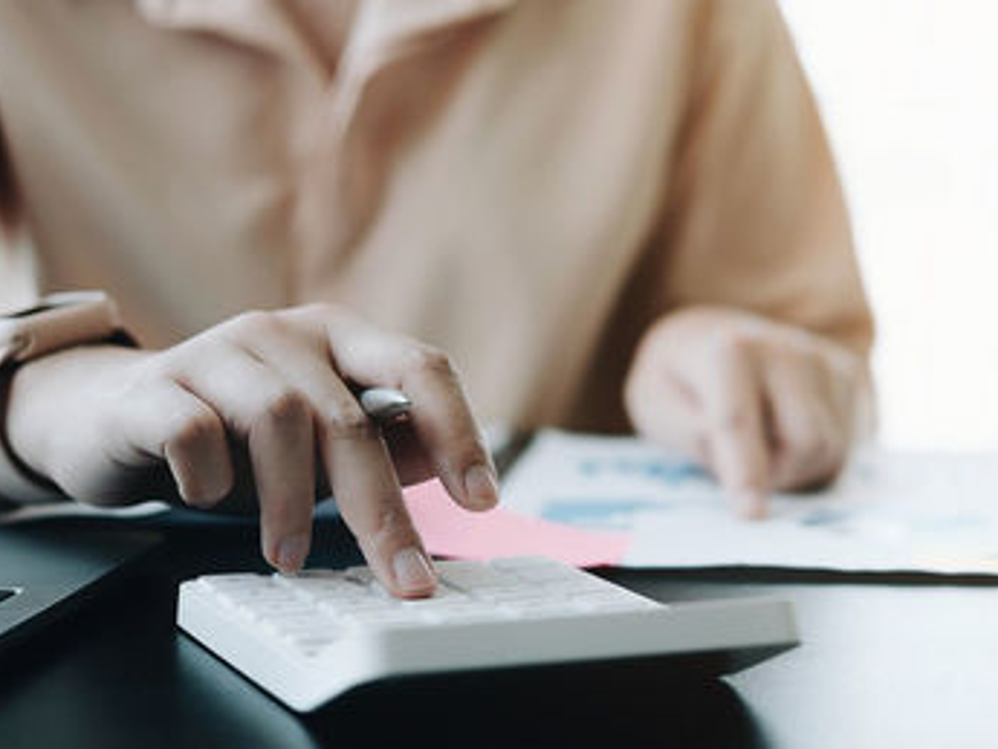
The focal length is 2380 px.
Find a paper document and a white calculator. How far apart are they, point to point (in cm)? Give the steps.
Paper document: at (796, 530), depth ≈ 86.9 cm
White calculator: at (461, 628), depth ≈ 60.1 cm
Difference in the image plane ≈ 8.9 cm
Depth difference = 86.9 − 60.1 = 26.8 cm
Straight-line distance = √(difference in the image plane² + depth difference²) = √(8.9² + 26.8²) = 28.2 cm
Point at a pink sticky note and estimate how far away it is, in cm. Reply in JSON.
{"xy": [504, 533], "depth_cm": 85.4}
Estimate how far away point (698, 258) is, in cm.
127.3
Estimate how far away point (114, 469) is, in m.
0.76
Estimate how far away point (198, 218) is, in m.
1.18
